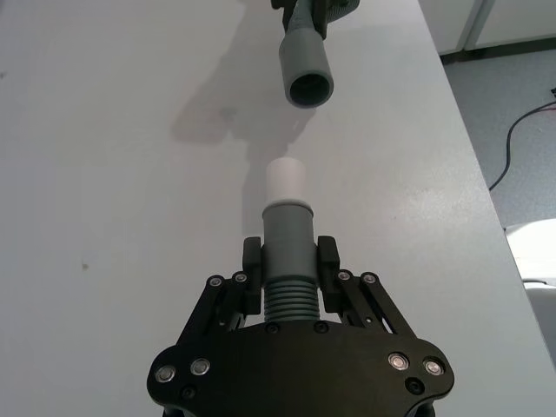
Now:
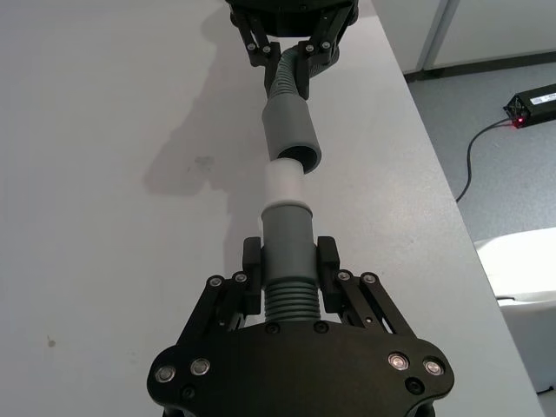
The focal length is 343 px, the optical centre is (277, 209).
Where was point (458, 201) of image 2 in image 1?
[492, 188]
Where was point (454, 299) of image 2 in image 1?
[466, 244]
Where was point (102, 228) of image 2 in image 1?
[133, 171]
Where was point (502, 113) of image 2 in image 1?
[550, 96]
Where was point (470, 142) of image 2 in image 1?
[511, 126]
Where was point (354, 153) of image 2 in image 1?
[374, 106]
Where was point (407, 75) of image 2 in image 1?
[445, 55]
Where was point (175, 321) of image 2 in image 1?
[194, 254]
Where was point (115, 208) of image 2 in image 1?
[144, 154]
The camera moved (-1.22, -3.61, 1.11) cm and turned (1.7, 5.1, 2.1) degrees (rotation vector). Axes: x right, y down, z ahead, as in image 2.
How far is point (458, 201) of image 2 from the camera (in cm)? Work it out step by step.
Same point in image 1: (492, 188)
Lens distortion: small
With the camera's turn undone = (492, 188) rotated by (-1.7, -5.1, -2.1) degrees = (451, 192)
Parallax in y = 192 - 201 = -9 px, too small to triangulate
Depth by eye ~ 116.9 cm
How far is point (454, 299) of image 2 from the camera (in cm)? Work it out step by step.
Same point in image 1: (466, 244)
Lens distortion: small
With the camera's turn undone = (466, 244) rotated by (-1.7, -5.1, -2.1) degrees = (430, 246)
Parallax in y = 246 - 299 = -53 px
Pixels from centre = 246 - 209 = 37 px
Depth = (focal length * move down - pixels from centre * move ahead) / parallax = (343 * (-3.61) - 37 * 1.11) / (-53) = (-1238.23 - 41.07) / (-53) = -1279.3 / (-53) = 24.1 cm
